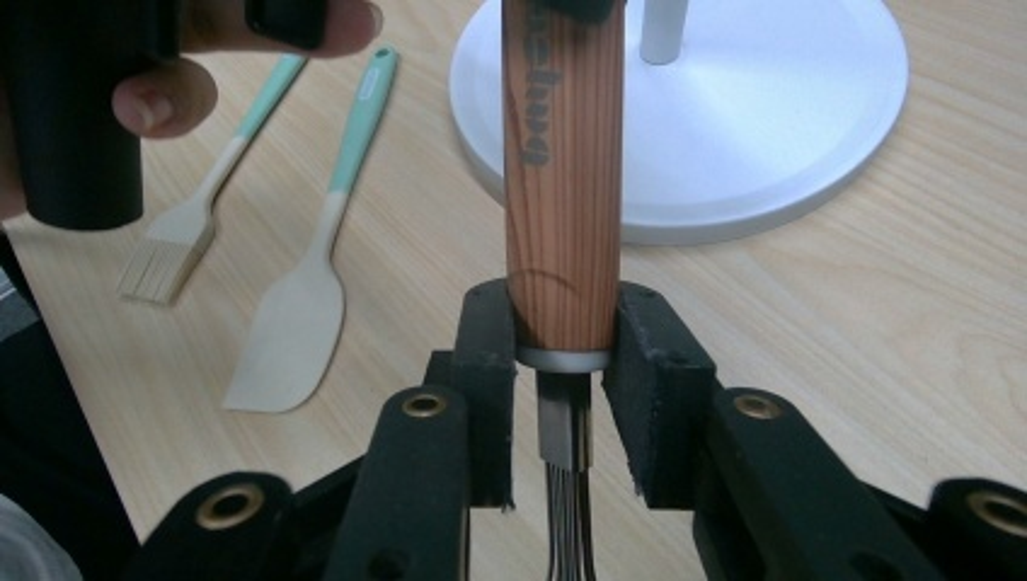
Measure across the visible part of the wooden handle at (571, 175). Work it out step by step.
True size ≈ 1.9 cm
Edges: (505, 175), (621, 175)
Apparent size = 621 - 505 = 116 px
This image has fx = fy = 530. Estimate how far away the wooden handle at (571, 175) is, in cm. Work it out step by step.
Depth = focal length * true size / apparent size = 530 * 1.9 / 116 = 8.7 cm
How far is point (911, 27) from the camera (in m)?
0.250
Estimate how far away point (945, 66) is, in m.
0.235
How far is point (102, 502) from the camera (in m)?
0.284
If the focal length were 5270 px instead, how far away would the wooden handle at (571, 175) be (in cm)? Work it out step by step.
Depth = focal length * true size / apparent size = 5270 * 1.9 / 116 = 86.3 cm
